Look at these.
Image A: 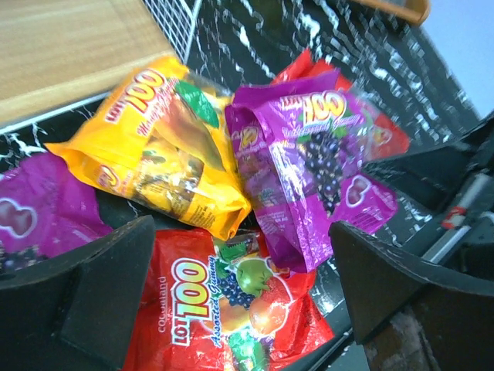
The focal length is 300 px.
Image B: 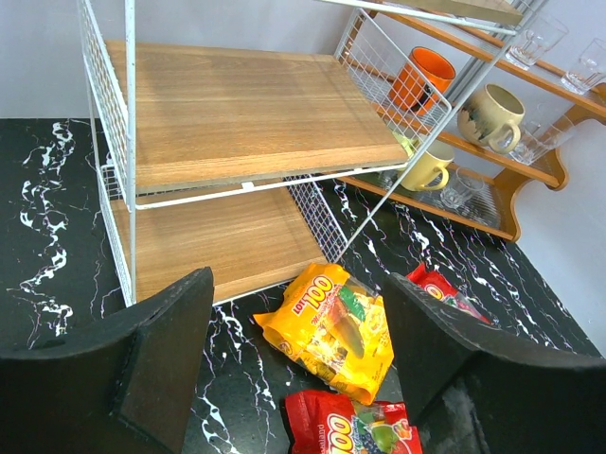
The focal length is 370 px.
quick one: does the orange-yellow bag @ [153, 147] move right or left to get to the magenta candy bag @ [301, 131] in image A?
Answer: right
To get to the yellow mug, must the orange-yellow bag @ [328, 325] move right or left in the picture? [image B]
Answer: right
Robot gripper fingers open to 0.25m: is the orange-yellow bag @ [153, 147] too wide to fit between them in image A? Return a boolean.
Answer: false
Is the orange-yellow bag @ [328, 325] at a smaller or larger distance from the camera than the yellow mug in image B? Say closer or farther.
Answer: closer
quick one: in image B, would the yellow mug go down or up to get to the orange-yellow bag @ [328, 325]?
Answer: down
